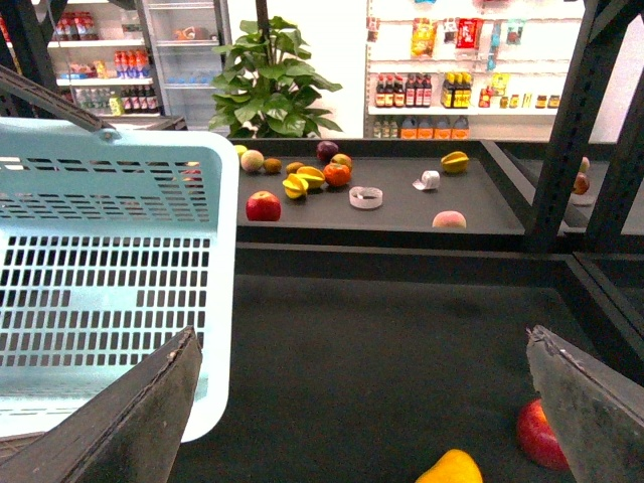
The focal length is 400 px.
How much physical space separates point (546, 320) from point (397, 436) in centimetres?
37.6

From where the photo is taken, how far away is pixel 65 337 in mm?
507

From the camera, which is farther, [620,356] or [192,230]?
[620,356]

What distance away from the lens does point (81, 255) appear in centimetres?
53.4

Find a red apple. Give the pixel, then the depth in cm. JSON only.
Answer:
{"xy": [264, 206], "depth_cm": 102.3}

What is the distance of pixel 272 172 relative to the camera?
139.5 cm

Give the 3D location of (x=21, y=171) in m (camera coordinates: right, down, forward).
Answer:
(-0.316, -0.078, 0.416)

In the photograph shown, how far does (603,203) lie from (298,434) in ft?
2.388

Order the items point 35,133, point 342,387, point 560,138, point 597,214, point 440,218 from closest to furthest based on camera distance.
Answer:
point 35,133, point 342,387, point 560,138, point 597,214, point 440,218

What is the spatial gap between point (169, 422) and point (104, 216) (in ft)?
1.647

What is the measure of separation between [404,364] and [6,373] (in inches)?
21.37

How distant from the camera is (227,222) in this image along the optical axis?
348 millimetres

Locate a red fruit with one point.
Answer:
(543,436)

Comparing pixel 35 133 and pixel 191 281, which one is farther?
pixel 191 281

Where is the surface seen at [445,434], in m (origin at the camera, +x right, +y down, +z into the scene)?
(0.167, 0.256, 0.541)

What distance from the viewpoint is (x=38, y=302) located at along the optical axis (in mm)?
509

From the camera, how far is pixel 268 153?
1.566m

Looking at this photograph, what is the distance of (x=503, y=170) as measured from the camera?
3.895 ft

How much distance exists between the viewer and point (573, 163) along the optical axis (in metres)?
0.724

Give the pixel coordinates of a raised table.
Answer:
(403, 215)
